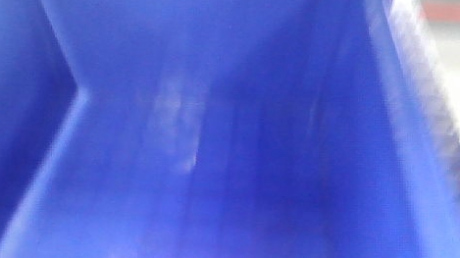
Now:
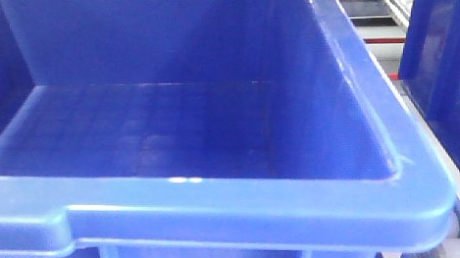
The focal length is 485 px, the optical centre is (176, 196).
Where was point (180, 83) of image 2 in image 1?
[233, 101]
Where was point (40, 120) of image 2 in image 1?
[85, 142]
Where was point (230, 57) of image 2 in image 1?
[291, 79]
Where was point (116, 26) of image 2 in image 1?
[168, 41]
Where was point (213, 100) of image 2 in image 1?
[268, 129]
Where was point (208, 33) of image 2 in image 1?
[269, 55]
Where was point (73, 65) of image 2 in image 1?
[119, 75]
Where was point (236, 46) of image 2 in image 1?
[299, 69]
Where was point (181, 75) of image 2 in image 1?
[235, 92]
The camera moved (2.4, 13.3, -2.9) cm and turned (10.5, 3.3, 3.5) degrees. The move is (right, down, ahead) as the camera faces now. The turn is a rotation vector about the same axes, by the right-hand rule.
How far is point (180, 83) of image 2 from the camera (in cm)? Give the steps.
Same point in image 1: (233, 101)
Lens distortion: small
Without the rotation = (233, 101) rotated by (-10.5, -3.3, -3.5) degrees = (201, 189)
Disparity in y = 189 - 83 = 106 px
Pixels from centre = 189 - 196 = -7 px
Depth = (focal length · move down - pixels from centre · move ahead) / disparity = (485 · 13.3 - (-7) · (-2.9)) / 106 = (6450.5 - 20.3) / 106 = 6430.2 / 106 = 60.7 cm
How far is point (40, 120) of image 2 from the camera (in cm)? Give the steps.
Same point in image 1: (85, 142)
Lens distortion: small
Without the rotation = (85, 142) rotated by (-10.5, -3.3, -3.5) degrees = (56, 238)
Disparity in y = 238 - 120 = 118 px
Pixels from centre = 238 - 196 = 42 px
Depth = (focal length · move down - pixels from centre · move ahead) / disparity = (485 · 13.3 - 42 · (-2.9)) / 118 = (6450.5 - (-121.8)) / 118 = 6572.3 / 118 = 55.7 cm
